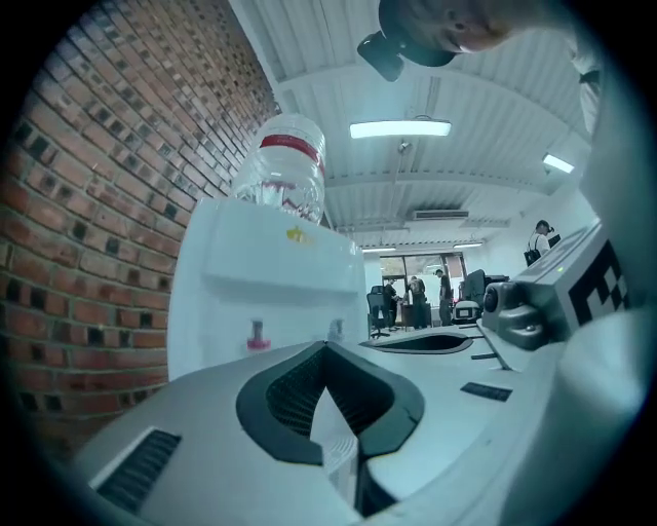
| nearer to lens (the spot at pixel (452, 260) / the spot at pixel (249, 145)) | The spot at pixel (249, 145) |
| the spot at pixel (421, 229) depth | 353.1 centimetres |
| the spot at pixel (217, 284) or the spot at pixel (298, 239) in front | The spot at pixel (217, 284) |
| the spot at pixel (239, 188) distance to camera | 28.0 centimetres |
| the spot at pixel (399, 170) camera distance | 226.2 centimetres |
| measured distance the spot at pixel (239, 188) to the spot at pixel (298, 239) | 20.0 centimetres |
